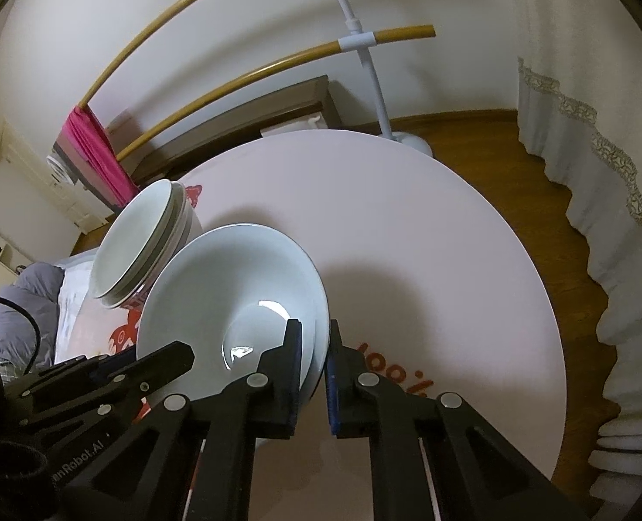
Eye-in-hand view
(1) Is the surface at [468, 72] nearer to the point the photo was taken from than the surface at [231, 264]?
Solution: No
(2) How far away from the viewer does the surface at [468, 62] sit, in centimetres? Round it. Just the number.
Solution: 91
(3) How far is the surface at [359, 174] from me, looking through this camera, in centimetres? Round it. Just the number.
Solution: 22
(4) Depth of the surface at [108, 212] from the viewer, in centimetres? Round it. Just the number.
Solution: 224
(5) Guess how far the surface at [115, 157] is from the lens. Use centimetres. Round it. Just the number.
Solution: 122
